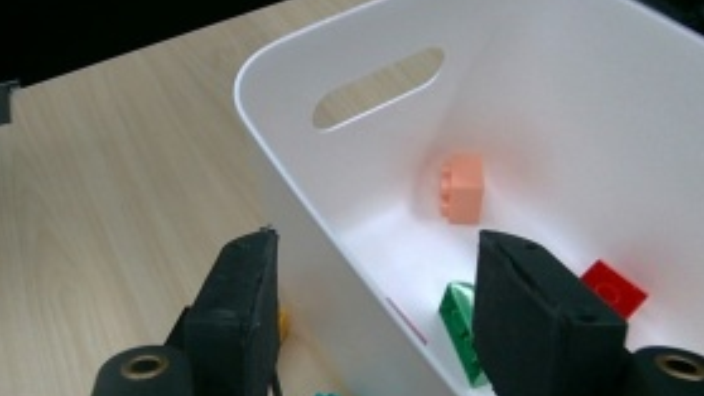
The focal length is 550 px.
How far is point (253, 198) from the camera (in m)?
0.37
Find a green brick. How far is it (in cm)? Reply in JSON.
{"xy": [457, 324], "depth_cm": 29.5}
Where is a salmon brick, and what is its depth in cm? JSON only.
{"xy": [460, 187], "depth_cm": 32.5}
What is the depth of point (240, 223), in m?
0.36
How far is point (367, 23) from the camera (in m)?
0.25
